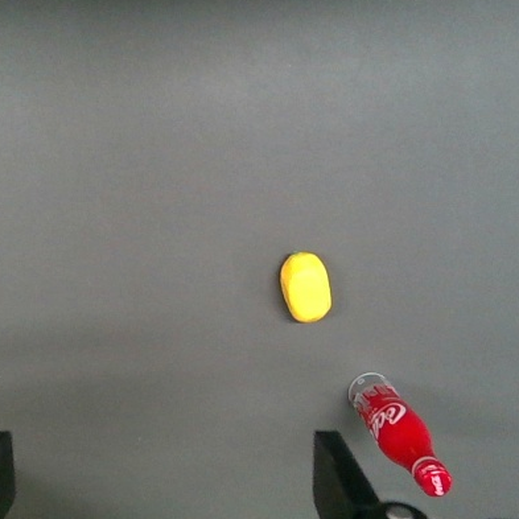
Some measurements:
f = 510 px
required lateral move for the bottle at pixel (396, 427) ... right
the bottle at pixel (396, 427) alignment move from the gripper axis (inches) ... 8.4 right, 5.9 down
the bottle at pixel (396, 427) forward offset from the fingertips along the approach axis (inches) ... 13.0
